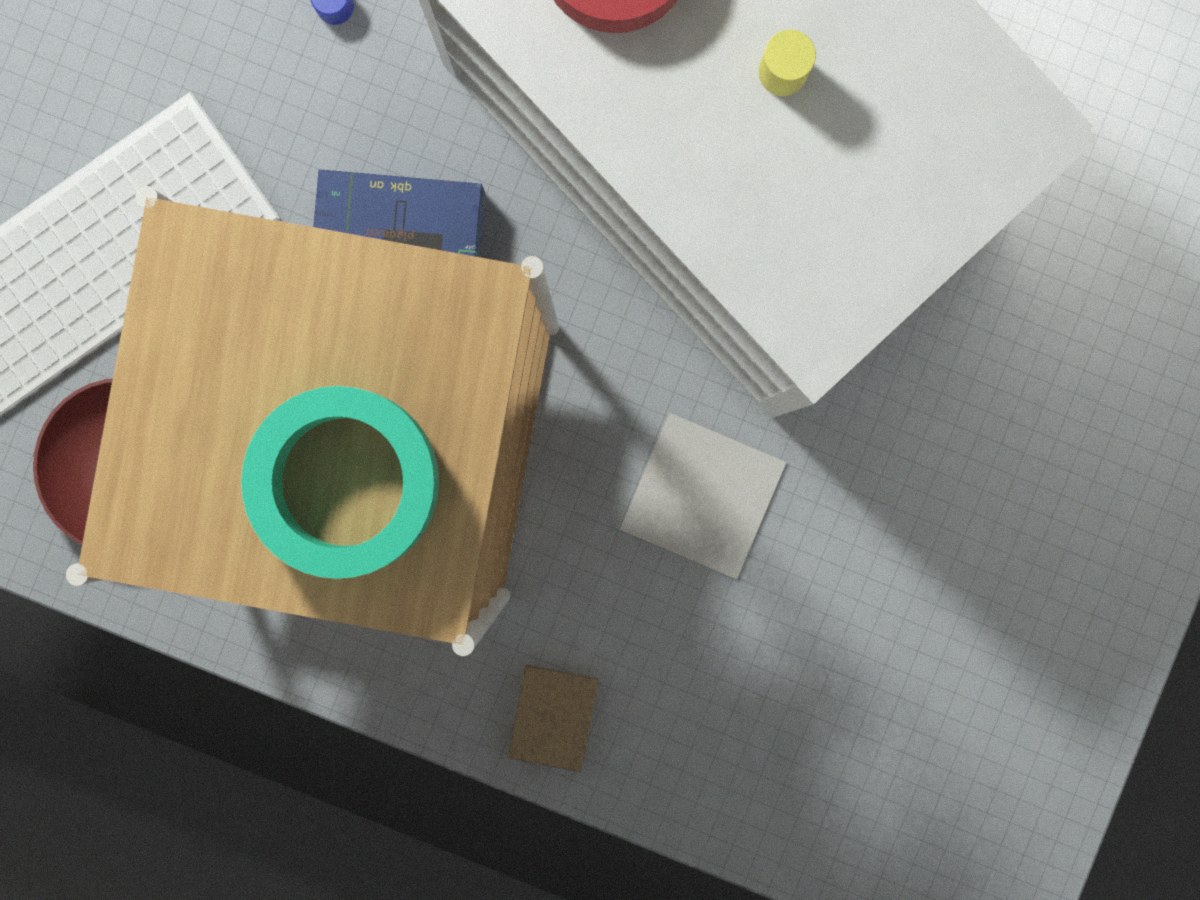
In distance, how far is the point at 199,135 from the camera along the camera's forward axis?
2078 mm

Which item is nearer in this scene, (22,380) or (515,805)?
(22,380)

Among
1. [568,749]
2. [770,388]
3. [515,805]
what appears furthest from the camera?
[515,805]

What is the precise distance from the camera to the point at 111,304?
6.814ft

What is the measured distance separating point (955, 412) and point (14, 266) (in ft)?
2.617

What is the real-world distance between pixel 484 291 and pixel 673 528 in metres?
0.639

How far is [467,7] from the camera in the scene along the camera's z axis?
168.2cm

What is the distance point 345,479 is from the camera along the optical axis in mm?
1482

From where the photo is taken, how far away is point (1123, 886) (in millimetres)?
3007

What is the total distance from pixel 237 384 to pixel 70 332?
0.641 m

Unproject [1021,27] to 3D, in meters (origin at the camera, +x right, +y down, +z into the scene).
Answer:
(0.355, -0.356, 2.097)

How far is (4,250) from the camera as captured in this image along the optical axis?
2.077 meters

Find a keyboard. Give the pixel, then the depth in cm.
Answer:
(96, 242), 207.7 cm

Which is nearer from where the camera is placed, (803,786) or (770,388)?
(770,388)

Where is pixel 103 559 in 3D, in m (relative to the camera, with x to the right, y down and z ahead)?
(-0.296, 0.065, 1.481)

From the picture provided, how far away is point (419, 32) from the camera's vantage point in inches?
82.53

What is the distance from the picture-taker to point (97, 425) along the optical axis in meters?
2.084

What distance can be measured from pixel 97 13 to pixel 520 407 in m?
0.590
